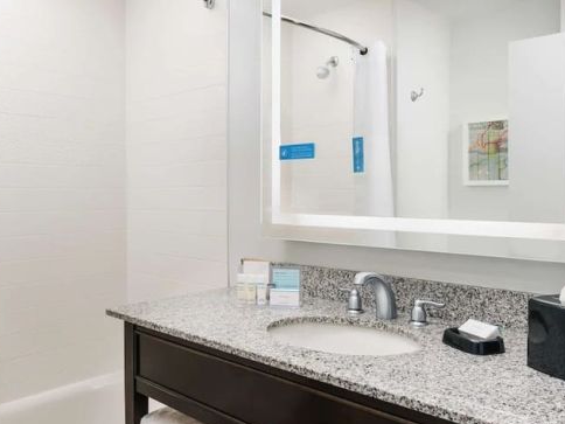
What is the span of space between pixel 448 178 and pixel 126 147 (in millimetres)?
1598

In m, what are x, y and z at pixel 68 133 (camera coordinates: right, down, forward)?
(-0.95, -0.35, 2.21)

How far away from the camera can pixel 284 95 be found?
1.73 m

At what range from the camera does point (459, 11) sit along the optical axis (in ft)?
4.45

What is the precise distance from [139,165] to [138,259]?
448 millimetres

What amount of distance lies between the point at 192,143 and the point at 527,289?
4.41ft

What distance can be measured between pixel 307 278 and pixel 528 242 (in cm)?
67

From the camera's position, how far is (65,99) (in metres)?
2.20

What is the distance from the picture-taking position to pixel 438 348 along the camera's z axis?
45.4 inches

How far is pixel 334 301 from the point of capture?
1607mm

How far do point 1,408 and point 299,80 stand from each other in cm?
173

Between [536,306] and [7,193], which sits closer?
[536,306]

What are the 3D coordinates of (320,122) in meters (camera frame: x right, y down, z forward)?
(0.12, -0.29, 1.65)

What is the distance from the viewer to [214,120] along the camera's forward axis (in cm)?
201

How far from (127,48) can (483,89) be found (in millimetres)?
1729

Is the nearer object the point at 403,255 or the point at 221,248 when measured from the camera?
the point at 403,255

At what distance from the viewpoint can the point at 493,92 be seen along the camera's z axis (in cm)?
130

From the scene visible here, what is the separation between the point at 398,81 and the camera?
146 cm

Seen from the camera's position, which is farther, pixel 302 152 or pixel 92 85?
pixel 92 85

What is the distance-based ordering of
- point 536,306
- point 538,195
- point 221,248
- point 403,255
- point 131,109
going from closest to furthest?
1. point 536,306
2. point 538,195
3. point 403,255
4. point 221,248
5. point 131,109

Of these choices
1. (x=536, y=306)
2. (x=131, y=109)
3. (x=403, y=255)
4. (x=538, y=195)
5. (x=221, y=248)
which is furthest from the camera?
(x=131, y=109)

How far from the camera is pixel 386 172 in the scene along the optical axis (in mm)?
1499

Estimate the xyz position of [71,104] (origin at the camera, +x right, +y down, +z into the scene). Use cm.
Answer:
(-94, -48, 223)
